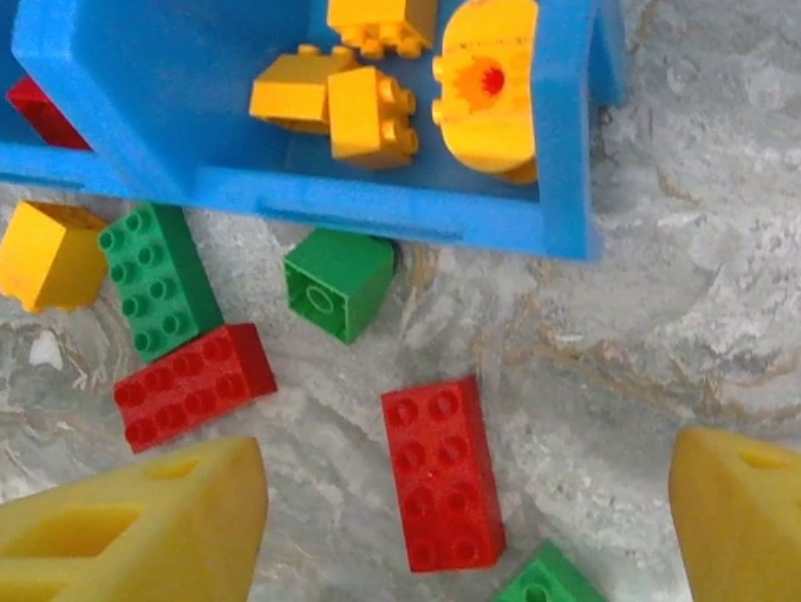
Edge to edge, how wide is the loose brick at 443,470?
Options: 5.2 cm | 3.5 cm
3.5 cm
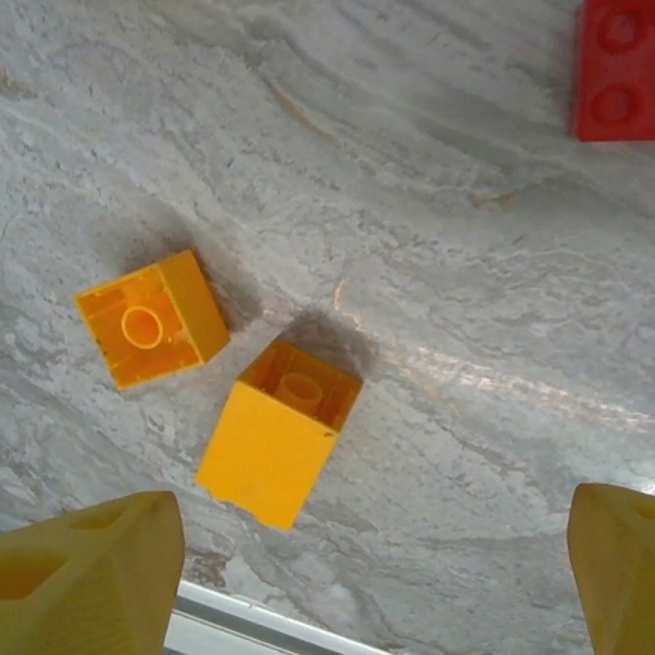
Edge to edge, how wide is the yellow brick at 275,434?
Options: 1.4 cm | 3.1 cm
3.1 cm
